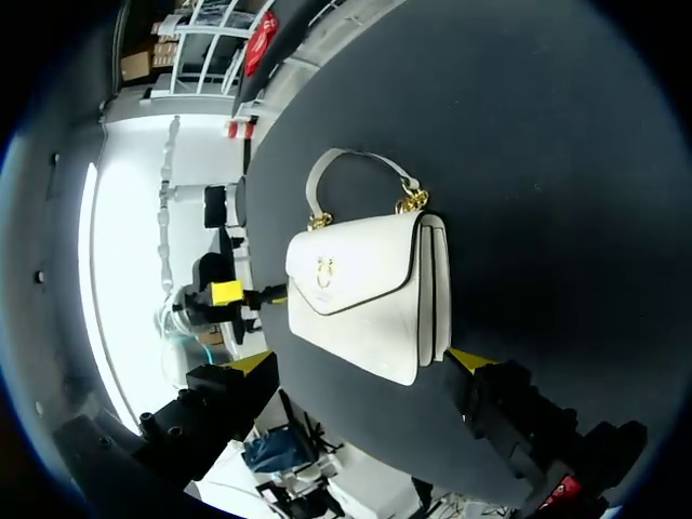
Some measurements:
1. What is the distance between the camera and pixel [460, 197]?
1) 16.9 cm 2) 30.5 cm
1
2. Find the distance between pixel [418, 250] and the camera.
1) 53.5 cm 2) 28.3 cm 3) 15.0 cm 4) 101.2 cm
3
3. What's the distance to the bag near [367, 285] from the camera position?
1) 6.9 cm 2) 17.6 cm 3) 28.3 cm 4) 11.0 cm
2
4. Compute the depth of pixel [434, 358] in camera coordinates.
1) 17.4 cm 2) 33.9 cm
1
